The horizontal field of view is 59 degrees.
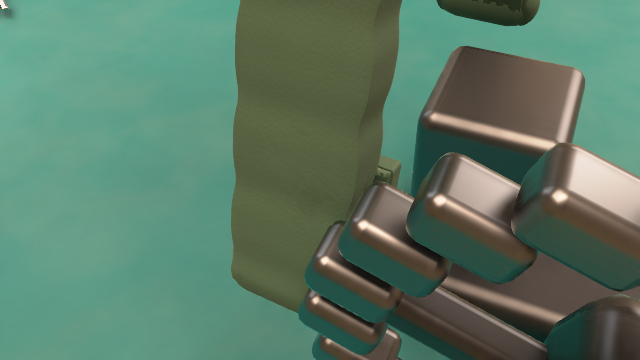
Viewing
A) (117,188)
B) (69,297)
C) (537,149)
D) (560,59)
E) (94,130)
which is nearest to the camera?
(537,149)

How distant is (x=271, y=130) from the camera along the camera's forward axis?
0.113 m

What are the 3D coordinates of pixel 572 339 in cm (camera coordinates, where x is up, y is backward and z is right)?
(-2.7, -9.7, 4.3)

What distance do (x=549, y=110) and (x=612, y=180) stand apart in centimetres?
12.5

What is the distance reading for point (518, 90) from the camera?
194mm

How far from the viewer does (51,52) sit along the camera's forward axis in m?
0.389

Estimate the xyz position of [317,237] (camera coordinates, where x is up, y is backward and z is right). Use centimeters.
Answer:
(-1.2, -11.9, -0.1)

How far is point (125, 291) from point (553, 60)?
28.5 centimetres

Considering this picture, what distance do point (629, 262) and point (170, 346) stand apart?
20.4cm

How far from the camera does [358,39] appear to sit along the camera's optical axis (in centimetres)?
9.6

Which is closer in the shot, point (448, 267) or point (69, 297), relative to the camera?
point (448, 267)

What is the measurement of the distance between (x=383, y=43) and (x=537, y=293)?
149 mm

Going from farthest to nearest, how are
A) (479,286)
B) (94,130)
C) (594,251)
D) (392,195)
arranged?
(94,130) → (479,286) → (392,195) → (594,251)

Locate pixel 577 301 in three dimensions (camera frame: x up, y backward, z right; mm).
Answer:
(-45, -210, 95)

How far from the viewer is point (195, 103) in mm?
344

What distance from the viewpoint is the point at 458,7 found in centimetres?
24.1

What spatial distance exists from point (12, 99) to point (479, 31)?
1.004 ft

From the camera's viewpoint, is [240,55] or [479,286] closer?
[240,55]

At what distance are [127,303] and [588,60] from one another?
0.994 feet

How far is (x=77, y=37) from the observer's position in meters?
0.401

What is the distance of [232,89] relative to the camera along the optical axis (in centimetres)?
35.2

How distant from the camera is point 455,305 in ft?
0.341

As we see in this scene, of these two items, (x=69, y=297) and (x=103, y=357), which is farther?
(x=69, y=297)
